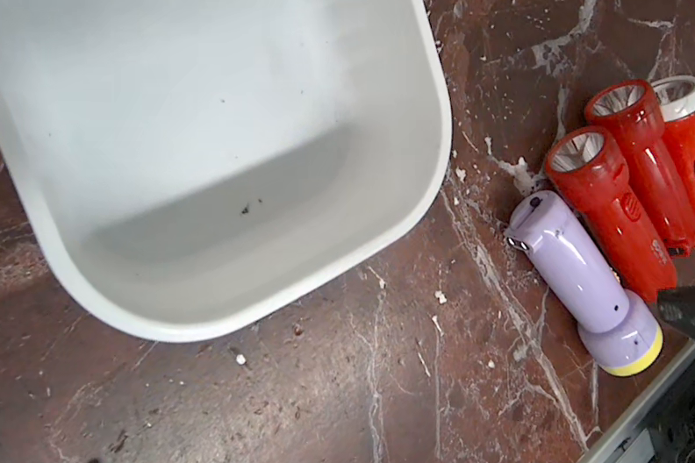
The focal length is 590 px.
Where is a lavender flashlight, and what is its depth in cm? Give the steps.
Position in the image: (619, 328)
Edge pixels: (524, 199), (645, 367)
Size in pixels = √((645 − 524)² + (367 − 199)²) = 207 px
Physical size ≈ 12.6 cm
Depth = focal length × physical size ÷ size in pixels = 590 × 12.6 ÷ 207 = 35.9 cm
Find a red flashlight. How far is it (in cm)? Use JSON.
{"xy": [626, 112], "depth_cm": 38.0}
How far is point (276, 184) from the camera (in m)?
0.282
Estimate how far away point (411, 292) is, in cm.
32.7
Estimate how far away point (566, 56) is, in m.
0.406
